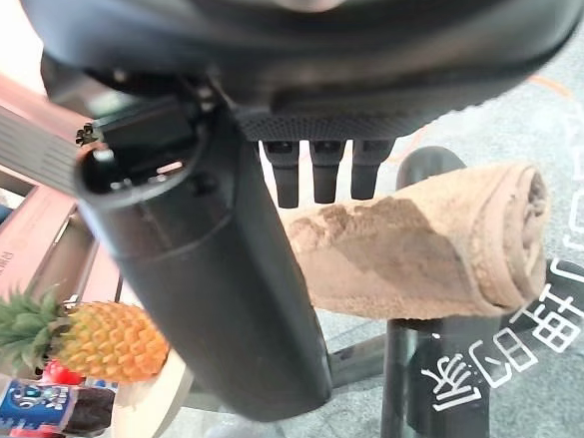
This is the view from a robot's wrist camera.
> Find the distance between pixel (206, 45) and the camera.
48 mm
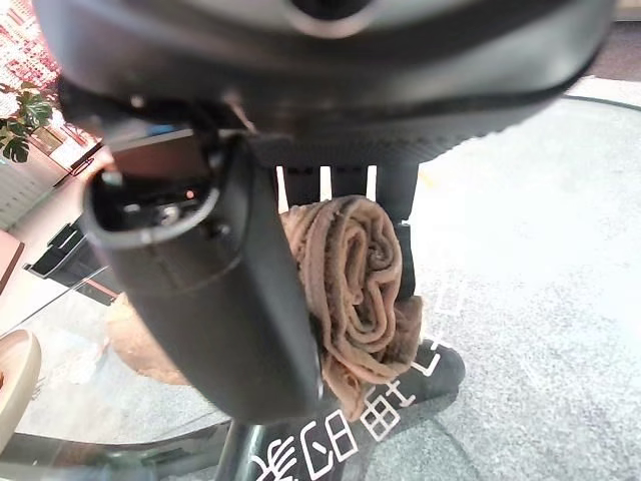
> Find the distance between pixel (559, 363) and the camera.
404 mm
